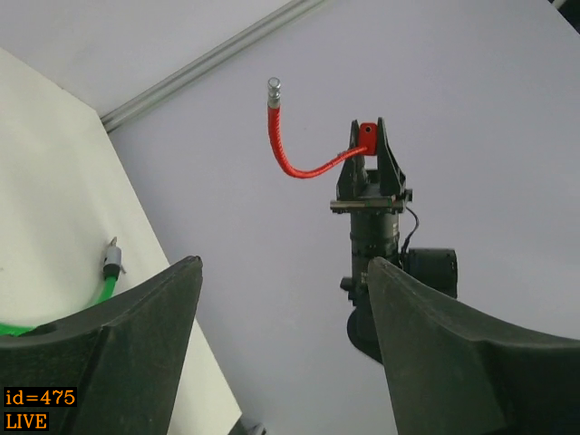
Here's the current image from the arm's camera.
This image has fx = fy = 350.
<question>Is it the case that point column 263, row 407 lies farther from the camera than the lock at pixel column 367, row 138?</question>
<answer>yep</answer>
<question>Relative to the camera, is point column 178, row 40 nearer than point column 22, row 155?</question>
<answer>nope</answer>
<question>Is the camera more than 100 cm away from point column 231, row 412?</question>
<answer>nope</answer>
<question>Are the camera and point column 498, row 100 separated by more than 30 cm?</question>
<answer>yep</answer>
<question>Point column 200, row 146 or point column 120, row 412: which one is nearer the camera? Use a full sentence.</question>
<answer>Comparing how far point column 200, row 146 and point column 120, row 412 are from the camera, the nearer is point column 120, row 412.</answer>
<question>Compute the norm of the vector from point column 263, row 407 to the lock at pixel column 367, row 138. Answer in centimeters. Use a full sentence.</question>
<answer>The 3D distance between point column 263, row 407 and the lock at pixel column 367, row 138 comes to 58.1 cm.</answer>
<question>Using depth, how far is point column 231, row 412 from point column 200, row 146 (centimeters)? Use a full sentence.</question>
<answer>As the crow flies, point column 231, row 412 to point column 200, row 146 is 54.6 cm.</answer>
